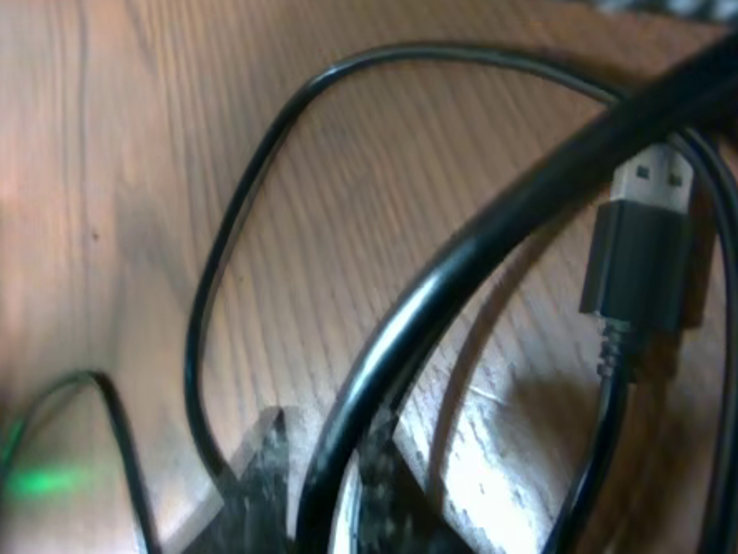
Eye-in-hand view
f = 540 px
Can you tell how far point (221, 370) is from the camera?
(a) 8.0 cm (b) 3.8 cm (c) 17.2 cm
(c) 17.2 cm

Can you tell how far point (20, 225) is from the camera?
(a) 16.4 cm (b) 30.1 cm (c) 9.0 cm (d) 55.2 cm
(b) 30.1 cm

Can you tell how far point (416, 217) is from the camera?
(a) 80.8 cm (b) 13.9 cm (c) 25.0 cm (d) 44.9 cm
(b) 13.9 cm

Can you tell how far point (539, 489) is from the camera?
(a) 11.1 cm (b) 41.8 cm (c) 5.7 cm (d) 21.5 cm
(a) 11.1 cm

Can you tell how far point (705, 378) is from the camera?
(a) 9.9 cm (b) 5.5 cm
(a) 9.9 cm

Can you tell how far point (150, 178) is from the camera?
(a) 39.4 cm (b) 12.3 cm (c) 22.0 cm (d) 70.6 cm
(c) 22.0 cm

